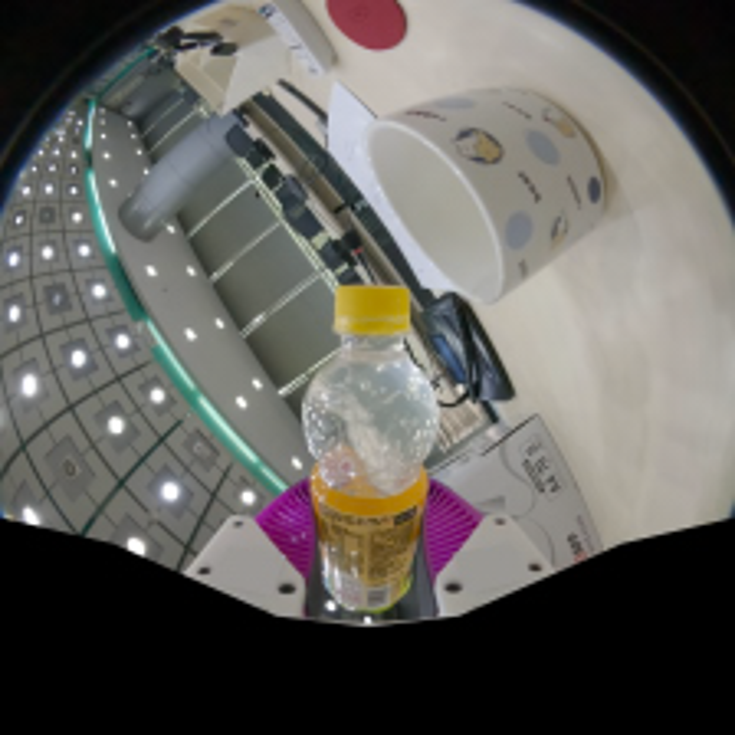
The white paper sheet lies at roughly 0.274 meters from the camera.
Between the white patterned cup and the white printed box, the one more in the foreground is the white patterned cup.
